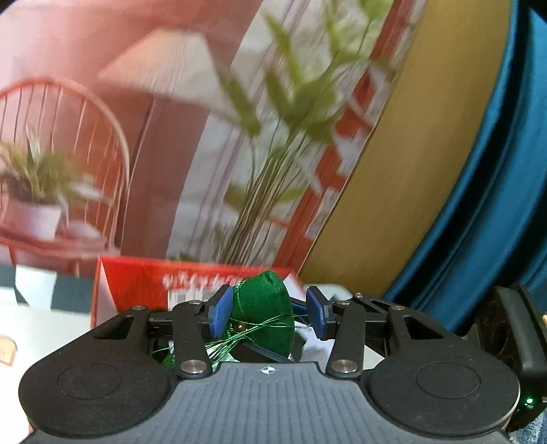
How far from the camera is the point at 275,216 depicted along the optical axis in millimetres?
599

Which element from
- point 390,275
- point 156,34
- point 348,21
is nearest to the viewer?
point 156,34

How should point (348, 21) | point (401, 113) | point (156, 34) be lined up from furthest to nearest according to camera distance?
point (401, 113)
point (348, 21)
point (156, 34)

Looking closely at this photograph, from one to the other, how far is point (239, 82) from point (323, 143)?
0.774ft

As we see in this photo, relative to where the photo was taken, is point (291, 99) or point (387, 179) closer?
point (291, 99)

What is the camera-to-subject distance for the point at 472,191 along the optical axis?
0.516 meters

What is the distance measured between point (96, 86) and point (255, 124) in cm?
31.5

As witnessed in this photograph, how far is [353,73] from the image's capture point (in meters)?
0.469

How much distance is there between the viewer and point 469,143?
0.506m

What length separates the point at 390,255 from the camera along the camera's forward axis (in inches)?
26.18

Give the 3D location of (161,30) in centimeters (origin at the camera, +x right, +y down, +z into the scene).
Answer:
(-18.6, -33.7, 30.7)

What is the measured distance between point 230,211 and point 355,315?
483 mm

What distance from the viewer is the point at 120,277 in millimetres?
291

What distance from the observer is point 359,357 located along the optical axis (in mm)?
62

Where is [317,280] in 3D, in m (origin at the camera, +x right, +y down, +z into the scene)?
(0.137, 0.154, 0.734)

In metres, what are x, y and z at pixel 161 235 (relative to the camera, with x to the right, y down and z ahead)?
(-0.235, 0.015, 0.516)

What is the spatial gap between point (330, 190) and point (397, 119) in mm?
261

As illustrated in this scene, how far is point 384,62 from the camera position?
47.1cm

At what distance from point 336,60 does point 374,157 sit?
0.266 m

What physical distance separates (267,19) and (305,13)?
0.259 feet

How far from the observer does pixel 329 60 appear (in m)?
0.440

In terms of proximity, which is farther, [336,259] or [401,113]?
[336,259]
